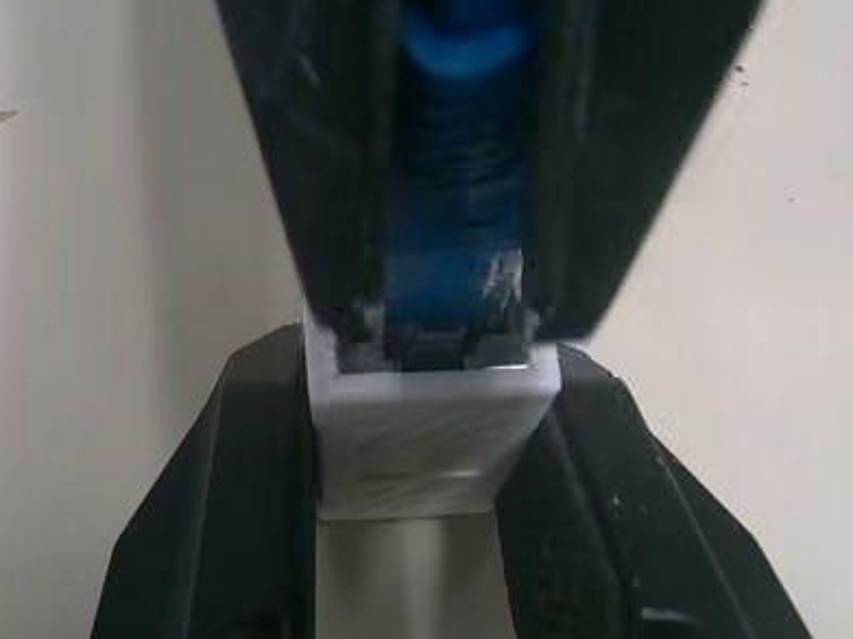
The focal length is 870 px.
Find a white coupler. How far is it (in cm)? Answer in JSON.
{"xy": [428, 443], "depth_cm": 7.7}
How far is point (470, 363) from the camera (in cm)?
7.0
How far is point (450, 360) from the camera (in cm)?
7.0
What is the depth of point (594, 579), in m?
0.062
